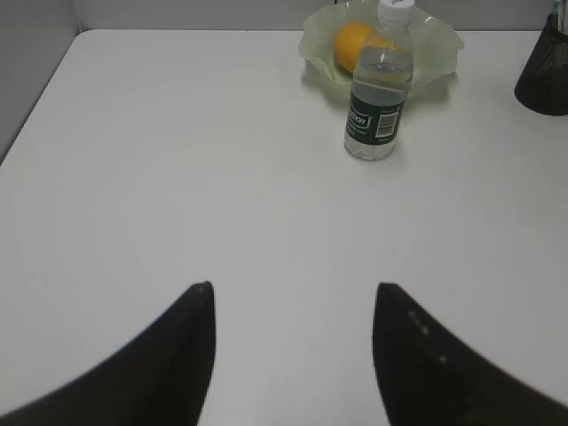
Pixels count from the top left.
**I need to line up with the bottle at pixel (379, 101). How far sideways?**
right by 9.0 centimetres

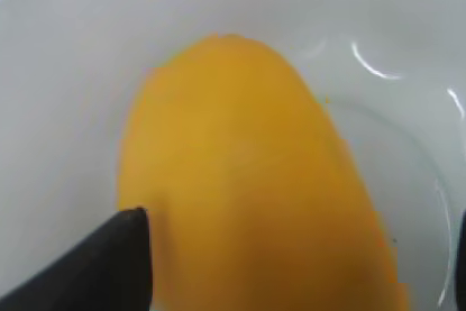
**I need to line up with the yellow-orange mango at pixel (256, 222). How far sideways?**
left by 1.0 centimetres

